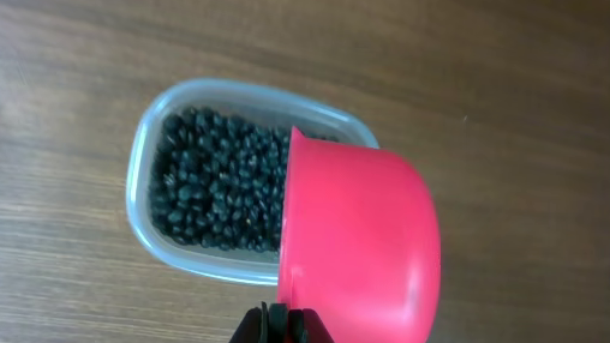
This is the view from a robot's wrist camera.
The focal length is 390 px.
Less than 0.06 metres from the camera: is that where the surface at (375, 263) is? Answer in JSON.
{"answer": false}

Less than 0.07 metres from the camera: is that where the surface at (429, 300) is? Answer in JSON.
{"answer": false}

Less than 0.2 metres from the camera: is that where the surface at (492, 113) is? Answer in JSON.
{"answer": false}

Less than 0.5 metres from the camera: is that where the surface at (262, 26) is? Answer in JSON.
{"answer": true}

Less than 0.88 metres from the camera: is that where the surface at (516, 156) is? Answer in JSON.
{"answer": true}

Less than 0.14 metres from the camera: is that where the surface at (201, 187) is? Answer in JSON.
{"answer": false}

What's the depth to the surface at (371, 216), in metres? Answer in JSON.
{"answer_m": 0.118}

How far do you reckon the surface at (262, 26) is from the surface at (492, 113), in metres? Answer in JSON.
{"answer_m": 0.244}

